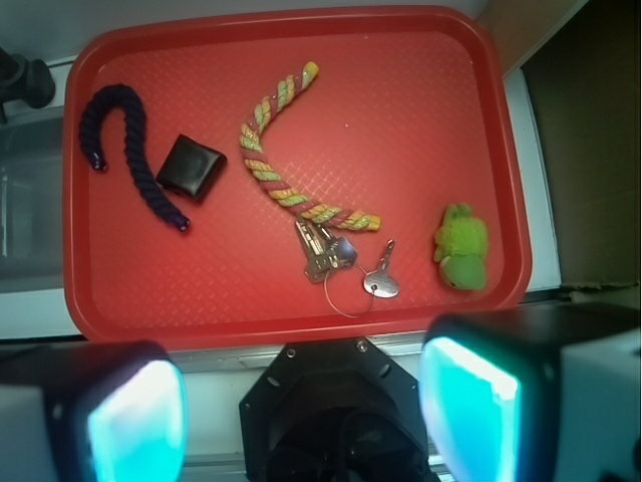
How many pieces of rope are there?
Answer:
There are two pieces of rope.
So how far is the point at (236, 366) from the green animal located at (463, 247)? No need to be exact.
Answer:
24 centimetres
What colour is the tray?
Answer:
The tray is red.
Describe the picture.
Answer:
A tray seen from above holds two pieces of rope, a small black object, a bunch of keys on a ring and a fuzzy green toy, with two glowing gripper fingers at the bottom of the view.
